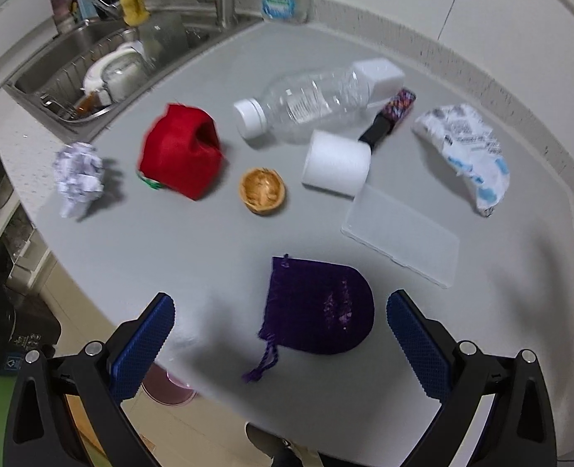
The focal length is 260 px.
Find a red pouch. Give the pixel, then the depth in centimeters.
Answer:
(181, 151), 15.5 centimeters

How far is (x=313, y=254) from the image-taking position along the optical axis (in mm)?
185

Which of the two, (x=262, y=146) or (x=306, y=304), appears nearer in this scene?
(x=306, y=304)

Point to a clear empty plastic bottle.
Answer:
[306,100]

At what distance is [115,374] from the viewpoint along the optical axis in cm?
5.6

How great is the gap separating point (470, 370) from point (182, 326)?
0.538 feet

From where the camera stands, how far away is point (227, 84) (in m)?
0.257

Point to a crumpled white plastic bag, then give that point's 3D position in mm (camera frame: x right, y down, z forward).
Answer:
(465, 151), at (180, -80, 200)

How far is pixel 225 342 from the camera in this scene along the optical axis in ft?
0.509

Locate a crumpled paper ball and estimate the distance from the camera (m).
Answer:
(79, 177), 0.147 m

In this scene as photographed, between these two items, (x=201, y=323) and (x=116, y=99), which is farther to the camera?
(x=116, y=99)

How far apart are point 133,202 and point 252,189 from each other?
0.105 m

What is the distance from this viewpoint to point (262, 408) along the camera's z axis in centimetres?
13.9

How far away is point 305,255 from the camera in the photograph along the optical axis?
0.605 feet

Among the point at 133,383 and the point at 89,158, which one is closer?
the point at 133,383

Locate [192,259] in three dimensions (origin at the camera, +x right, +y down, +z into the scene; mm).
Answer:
(-68, 19, 175)

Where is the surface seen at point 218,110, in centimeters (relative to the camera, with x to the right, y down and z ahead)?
(-7.1, -12.8, 23.7)

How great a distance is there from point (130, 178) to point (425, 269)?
0.270 m

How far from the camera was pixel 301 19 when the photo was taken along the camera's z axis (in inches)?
13.52

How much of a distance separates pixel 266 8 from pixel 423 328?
0.518 metres

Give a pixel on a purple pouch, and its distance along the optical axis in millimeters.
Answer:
(318, 307), 163 millimeters

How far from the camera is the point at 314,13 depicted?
0.345m
